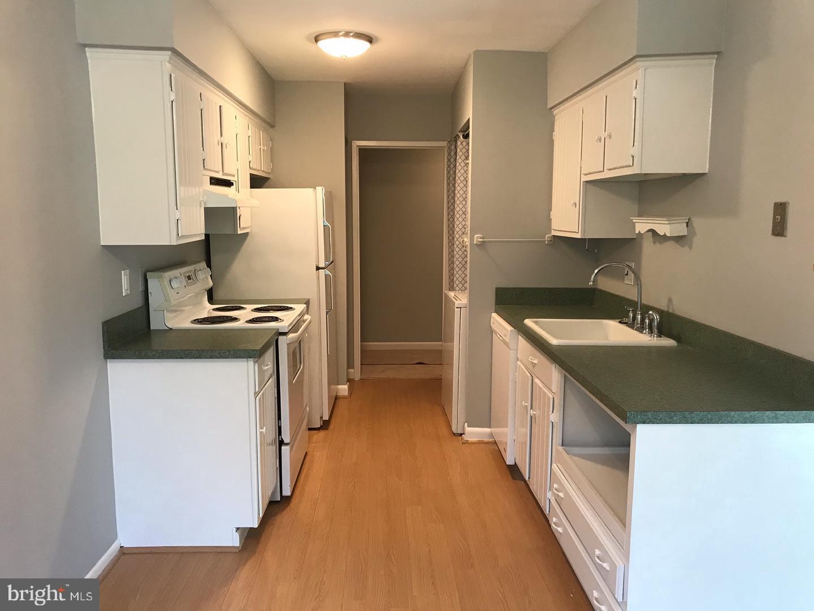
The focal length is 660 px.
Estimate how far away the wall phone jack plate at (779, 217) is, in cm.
226.4
